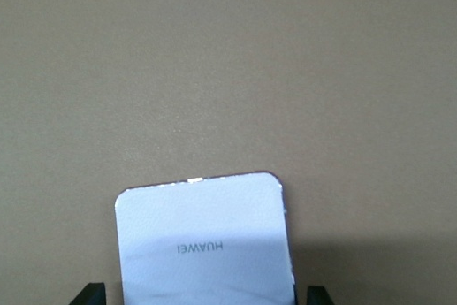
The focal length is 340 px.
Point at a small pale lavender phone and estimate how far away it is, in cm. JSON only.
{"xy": [205, 274], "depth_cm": 14.9}
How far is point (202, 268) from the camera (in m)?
0.149
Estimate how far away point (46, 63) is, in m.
0.178
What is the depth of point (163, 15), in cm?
17.5
